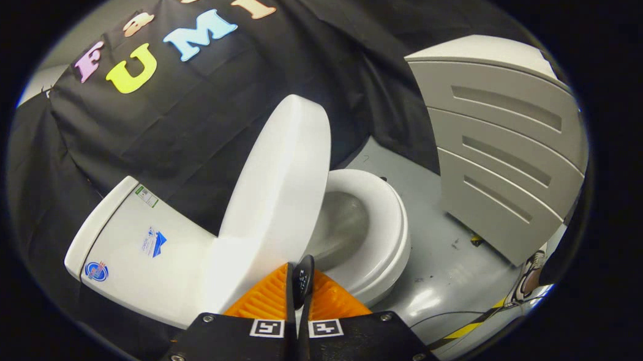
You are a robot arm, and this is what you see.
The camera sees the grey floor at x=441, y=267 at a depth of 470 mm.
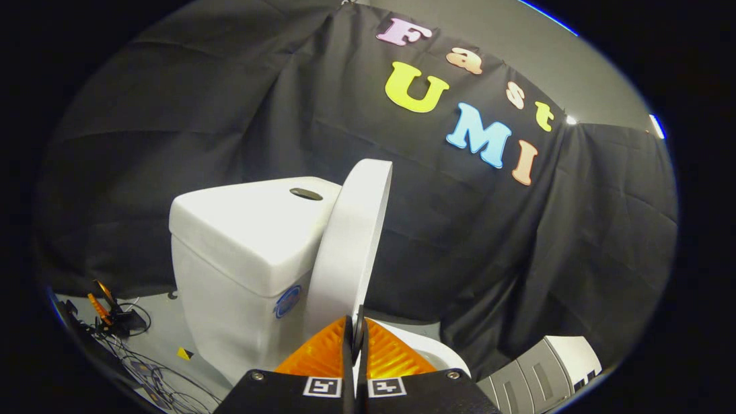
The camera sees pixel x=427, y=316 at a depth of 1118 mm.
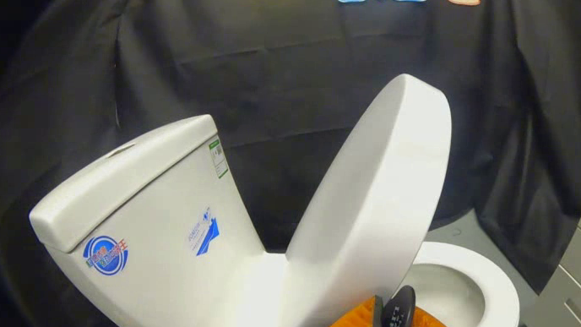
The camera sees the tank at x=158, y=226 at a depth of 253 mm.
